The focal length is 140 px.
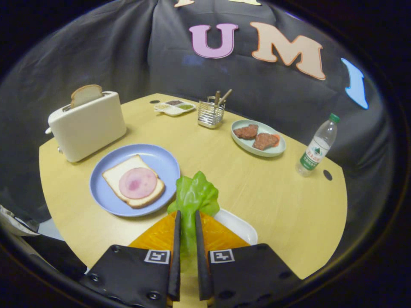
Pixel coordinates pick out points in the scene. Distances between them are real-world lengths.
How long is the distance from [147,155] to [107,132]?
0.162 m

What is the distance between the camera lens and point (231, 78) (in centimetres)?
61.8

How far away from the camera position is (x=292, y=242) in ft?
0.701

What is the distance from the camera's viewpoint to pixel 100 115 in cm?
29.2

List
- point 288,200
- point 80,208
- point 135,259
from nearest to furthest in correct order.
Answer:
point 135,259 → point 80,208 → point 288,200

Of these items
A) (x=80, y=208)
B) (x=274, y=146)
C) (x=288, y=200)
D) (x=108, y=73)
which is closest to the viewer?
(x=80, y=208)

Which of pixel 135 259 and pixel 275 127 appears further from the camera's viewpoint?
pixel 275 127

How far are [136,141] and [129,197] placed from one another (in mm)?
242

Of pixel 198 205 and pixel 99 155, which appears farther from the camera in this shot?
pixel 99 155

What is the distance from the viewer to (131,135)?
431mm

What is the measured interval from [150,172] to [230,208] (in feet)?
0.650

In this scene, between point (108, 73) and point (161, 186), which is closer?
point (161, 186)

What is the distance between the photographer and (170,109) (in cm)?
58.4

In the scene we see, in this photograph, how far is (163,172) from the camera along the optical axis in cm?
31.4

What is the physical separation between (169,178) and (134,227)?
0.475 feet

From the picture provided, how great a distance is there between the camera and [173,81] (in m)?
0.766

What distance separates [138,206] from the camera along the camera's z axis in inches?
8.85

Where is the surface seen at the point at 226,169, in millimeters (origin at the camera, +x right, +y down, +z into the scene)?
(56, 49, 370)

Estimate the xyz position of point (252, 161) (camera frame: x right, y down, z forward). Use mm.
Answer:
(143, 23, 406)

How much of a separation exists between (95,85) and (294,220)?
64.9 centimetres

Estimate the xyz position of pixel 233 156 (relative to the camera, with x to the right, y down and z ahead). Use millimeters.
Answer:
(84, 8, 415)

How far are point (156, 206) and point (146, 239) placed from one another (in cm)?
17.3

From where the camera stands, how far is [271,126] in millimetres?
670
